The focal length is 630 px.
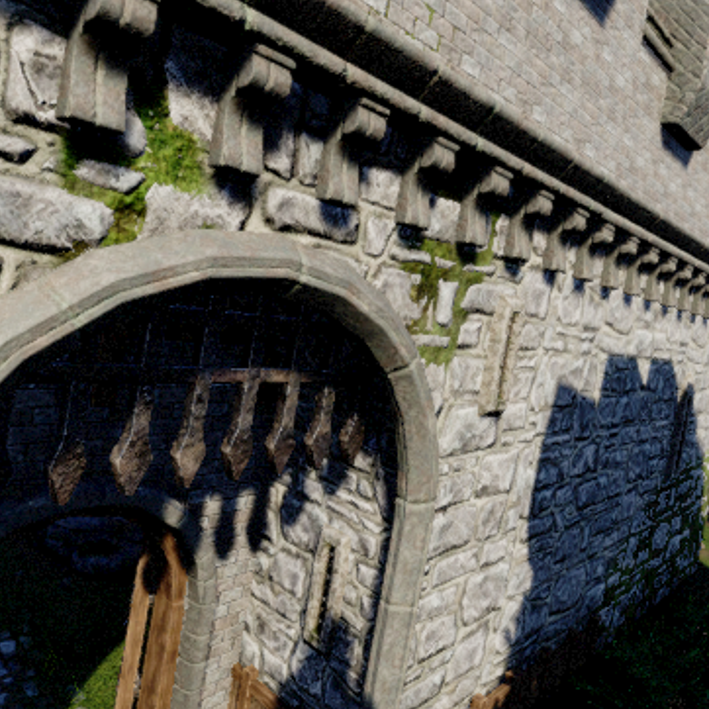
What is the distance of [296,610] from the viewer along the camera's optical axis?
845cm

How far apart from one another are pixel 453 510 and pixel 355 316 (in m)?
3.30

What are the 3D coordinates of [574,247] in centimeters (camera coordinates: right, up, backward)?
(322, 155, -870)

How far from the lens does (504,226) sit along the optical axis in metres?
7.29

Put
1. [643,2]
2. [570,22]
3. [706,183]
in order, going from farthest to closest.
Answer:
1. [706,183]
2. [643,2]
3. [570,22]

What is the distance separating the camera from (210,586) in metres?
8.31

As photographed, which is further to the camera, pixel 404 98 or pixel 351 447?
pixel 351 447

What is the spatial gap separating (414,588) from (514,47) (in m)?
5.79

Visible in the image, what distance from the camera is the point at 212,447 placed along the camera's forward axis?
323 inches

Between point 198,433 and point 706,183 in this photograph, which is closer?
point 198,433

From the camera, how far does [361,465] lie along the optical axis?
7.67m

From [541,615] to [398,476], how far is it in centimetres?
517

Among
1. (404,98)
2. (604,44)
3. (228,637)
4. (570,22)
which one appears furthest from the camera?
(228,637)

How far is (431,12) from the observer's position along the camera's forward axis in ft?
16.6

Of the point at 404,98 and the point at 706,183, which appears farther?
the point at 706,183

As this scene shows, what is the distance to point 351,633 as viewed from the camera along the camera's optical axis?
7.74 meters

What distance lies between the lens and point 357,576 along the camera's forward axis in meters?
7.71

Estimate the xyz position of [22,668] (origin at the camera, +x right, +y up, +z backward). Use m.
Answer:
(-4.82, -4.63, -10.29)

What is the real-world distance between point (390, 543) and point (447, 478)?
1.02 metres

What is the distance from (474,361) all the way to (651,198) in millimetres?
4367

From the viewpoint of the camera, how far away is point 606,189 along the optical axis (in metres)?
7.92

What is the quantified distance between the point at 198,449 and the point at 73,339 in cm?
196

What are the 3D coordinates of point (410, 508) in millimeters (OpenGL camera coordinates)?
(644, -1660, -6885)
